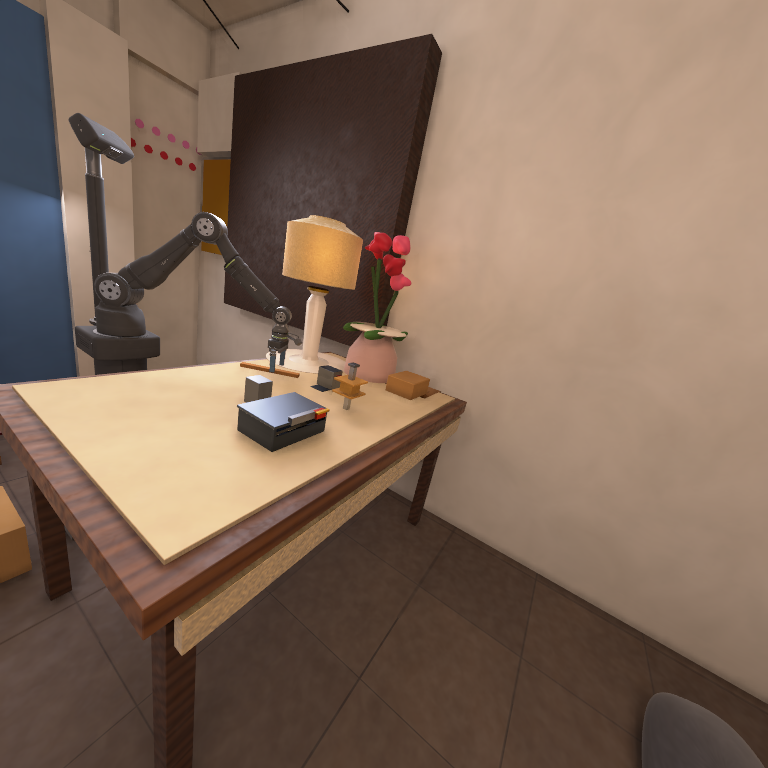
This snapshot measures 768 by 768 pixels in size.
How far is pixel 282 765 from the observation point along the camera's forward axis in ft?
2.743

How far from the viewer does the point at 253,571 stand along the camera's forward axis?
1.961 ft

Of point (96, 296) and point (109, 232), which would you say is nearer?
point (96, 296)

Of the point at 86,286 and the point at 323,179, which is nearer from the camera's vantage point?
the point at 323,179

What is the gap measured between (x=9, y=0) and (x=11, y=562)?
2618 millimetres

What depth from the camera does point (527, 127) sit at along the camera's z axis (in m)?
1.370

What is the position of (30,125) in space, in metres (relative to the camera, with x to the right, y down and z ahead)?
(-1.938, -1.417, 1.739)

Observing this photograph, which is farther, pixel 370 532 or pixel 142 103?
pixel 142 103

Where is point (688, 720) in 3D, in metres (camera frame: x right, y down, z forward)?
(0.958, 1.059, 0.998)

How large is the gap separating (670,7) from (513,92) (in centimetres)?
51.4

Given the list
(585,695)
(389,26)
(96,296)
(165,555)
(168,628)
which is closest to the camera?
(165,555)

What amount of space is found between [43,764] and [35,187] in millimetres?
2590

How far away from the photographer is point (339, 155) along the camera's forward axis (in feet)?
5.726

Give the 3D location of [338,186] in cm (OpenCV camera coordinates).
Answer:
(-25.5, -110.8, 177.9)

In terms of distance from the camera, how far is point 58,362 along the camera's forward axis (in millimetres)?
2147

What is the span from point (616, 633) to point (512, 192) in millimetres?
2020

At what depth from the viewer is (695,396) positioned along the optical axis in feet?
3.989

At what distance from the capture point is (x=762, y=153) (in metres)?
1.040

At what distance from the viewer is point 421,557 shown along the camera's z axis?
158.4 cm

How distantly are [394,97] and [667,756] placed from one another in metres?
2.677

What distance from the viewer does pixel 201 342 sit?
2972mm

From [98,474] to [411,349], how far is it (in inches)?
57.02

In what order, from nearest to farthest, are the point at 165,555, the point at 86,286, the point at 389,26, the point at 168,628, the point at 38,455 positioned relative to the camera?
1. the point at 165,555
2. the point at 168,628
3. the point at 38,455
4. the point at 389,26
5. the point at 86,286
